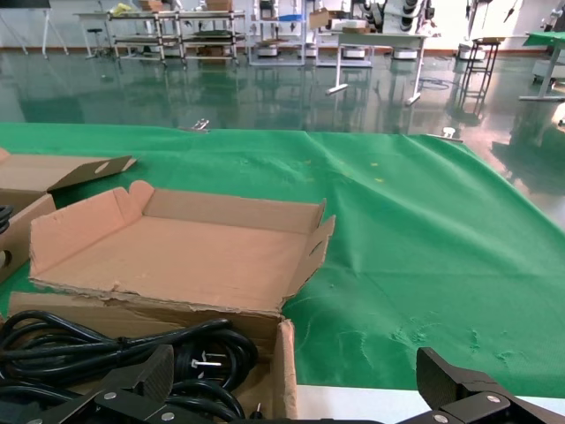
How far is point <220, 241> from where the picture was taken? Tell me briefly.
From the lens, point <220, 241> is about 0.39 m away.
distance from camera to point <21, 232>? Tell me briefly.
From the lens, point <21, 232> is about 0.36 m away.
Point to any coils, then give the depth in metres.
<115, 353>, 0.25 m
